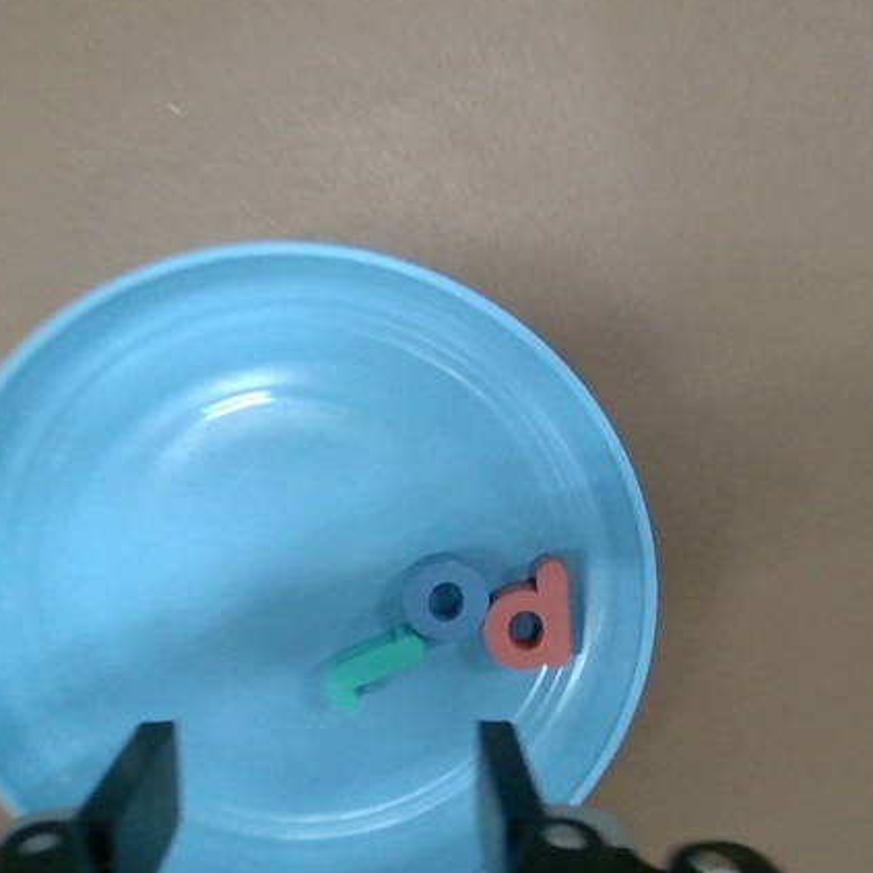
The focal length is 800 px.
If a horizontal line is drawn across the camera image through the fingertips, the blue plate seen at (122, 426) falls above it.
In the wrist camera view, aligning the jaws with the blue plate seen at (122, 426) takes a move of 0.06 metres left and 0.07 metres up.
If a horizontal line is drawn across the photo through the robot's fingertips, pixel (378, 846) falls below it.
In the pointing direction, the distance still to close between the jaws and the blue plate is 0.07 metres.
